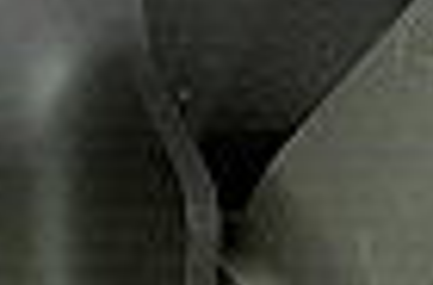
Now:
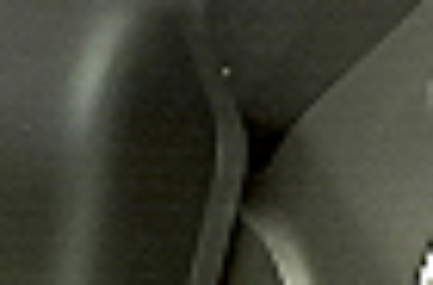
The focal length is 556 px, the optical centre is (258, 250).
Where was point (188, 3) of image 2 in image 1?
[129, 39]
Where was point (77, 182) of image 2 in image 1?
[41, 253]
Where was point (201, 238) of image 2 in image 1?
out of view
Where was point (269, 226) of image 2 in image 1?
[254, 279]
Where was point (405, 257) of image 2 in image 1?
out of view
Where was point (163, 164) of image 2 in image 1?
[132, 225]
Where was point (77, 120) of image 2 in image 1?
[29, 188]
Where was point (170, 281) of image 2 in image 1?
out of view
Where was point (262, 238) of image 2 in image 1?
out of view
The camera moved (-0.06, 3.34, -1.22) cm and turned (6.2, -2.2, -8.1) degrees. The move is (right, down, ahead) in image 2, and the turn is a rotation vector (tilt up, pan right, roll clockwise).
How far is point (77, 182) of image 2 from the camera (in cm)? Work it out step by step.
Match in image 1: (41, 253)
Lens distortion: small
Without the rotation = (41, 253) rotated by (-6.2, 2.2, 8.1) degrees = (62, 284)
Shift in y = 284 - 182 = 102 px
Pixels from centre = 284 - 250 = 34 px
Depth = (focal length * move down - pixels from centre * move ahead) / shift = (556 * 3.34 - 34 * (-1.22)) / 102 = (1857.04 - (-41.48)) / 102 = 1898.52 / 102 = 18.6 cm
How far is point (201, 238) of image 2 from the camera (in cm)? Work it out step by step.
Match in image 1: out of view, so can't triangulate
Estimated depth: about 17.2 cm
